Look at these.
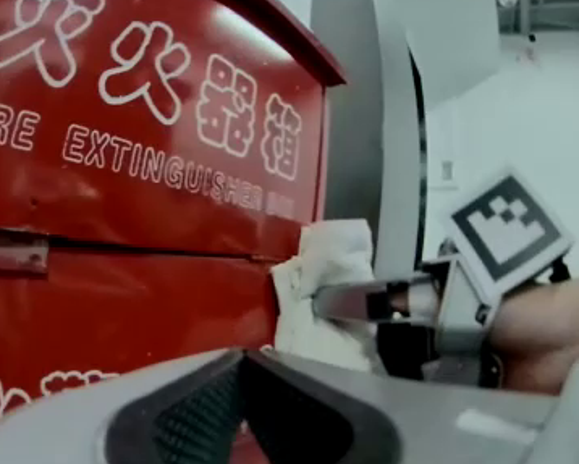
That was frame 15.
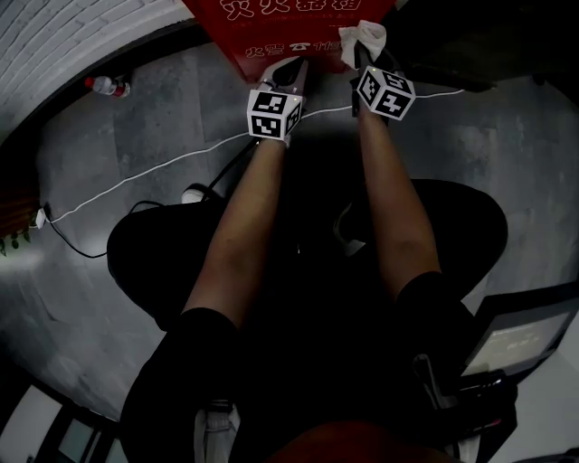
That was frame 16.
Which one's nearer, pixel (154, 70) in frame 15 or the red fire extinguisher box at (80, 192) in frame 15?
the red fire extinguisher box at (80, 192) in frame 15
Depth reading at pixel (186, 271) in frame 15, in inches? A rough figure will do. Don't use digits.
five inches
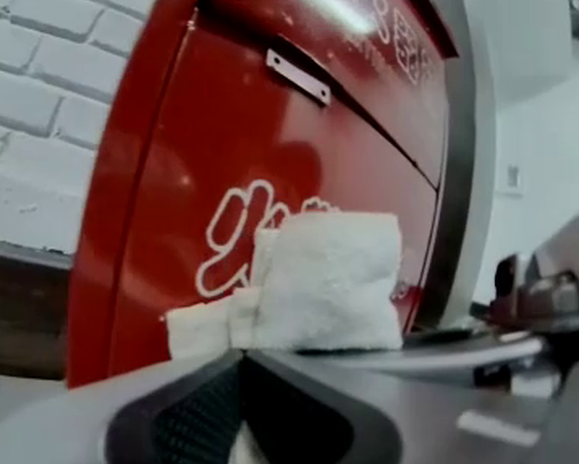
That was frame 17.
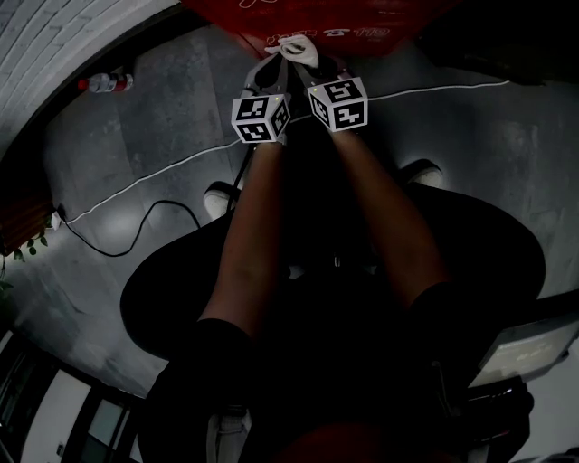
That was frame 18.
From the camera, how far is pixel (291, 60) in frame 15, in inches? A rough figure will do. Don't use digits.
eight inches
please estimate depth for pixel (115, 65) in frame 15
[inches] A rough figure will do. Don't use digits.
four inches
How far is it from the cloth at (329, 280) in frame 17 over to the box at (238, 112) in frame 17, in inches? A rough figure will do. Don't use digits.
three inches
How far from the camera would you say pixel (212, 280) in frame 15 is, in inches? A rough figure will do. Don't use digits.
six inches
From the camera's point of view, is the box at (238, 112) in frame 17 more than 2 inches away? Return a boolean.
true
